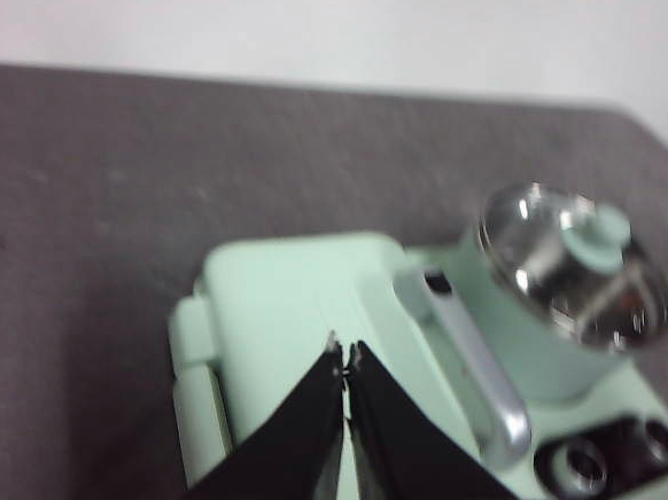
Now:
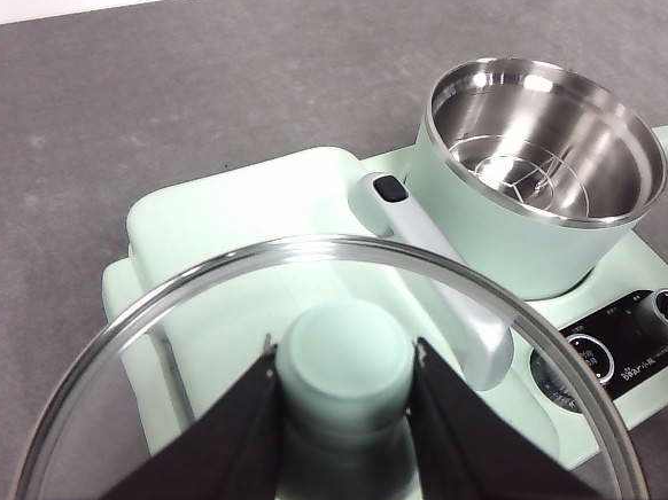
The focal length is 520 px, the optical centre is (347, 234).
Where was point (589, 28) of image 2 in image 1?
[603, 177]
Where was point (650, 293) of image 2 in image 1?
[641, 421]
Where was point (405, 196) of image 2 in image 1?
[449, 290]
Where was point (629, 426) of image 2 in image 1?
out of view
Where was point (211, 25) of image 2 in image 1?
[280, 109]
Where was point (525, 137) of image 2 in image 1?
[547, 261]
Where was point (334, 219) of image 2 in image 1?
[379, 298]
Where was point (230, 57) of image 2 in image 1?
[292, 139]
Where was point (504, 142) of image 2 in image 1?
[528, 262]
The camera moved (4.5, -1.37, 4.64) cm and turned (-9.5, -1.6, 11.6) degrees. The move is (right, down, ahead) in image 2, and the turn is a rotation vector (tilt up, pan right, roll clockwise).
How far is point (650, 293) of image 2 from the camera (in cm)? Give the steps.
In image 1: (641, 421)
Lens distortion: small
Corrected for the turn = (641, 421) rotated by (9.5, 1.6, -11.6) degrees = (672, 269)
Parallax in y = 269 − 293 = -24 px
Pixels from centre = 269 − 234 = 35 px
Depth = (focal length × move down − pixels from centre × move ahead) / parallax = (520 × (-1.37) − 35 × 4.64) / (-24) = (-712.4 − 162.4) / (-24) = -874.8 / (-24) = 36.4 cm
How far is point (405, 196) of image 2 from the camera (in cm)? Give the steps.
In image 1: (449, 290)
Lens distortion: small
Corrected for the turn = (449, 290) rotated by (9.5, 1.6, -11.6) degrees = (465, 181)
Parallax in x = 465 − 405 = 60 px
Pixels from centre = 465 − 347 = 118 px
Depth = (focal length × move right − pixels from centre × move ahead) / parallax = (520 × 4.5 − 118 × 4.64) / 60 = (2340 − 547.52) / 60 = 1792.48 / 60 = 29.9 cm
